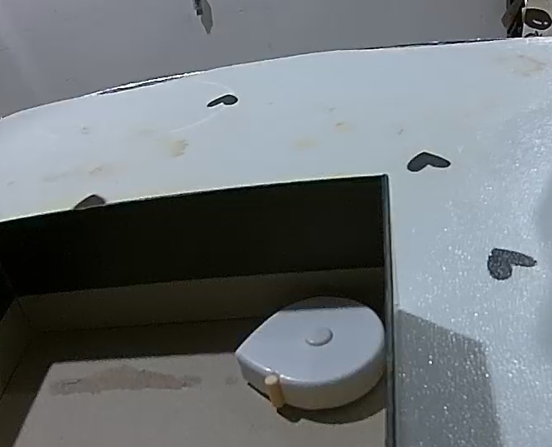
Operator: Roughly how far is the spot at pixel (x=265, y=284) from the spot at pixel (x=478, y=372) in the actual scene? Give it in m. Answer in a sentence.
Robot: Taking depth into account, the spot at pixel (x=265, y=284) and the spot at pixel (x=478, y=372) are 0.099 meters apart.
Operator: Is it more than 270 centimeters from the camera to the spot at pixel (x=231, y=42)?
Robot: no
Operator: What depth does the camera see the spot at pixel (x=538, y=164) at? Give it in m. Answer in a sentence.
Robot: The estimated depth of the spot at pixel (x=538, y=164) from the camera is 0.359 meters.
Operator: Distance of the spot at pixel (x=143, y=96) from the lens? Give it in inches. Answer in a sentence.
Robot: The spot at pixel (x=143, y=96) is at a depth of 23.7 inches.
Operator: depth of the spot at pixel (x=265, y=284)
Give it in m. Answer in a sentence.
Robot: In this image, the depth of the spot at pixel (x=265, y=284) is roughly 0.271 meters.
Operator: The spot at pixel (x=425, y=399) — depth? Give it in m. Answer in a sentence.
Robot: The range from the camera to the spot at pixel (x=425, y=399) is 0.225 meters.
